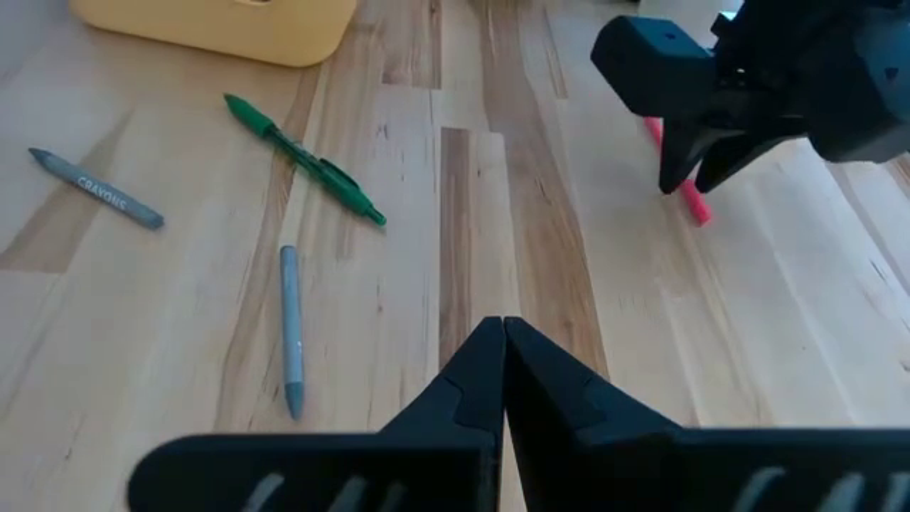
> Of the gripper's left or right sides in the wrist camera view, which one lacks the grey crayon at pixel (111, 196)?
(A) left
(B) right
(B)
> Which side of the grey crayon do I put my fingers on to slide it closer to the gripper, left or right, in the camera view?
(A) left
(B) right
(A)
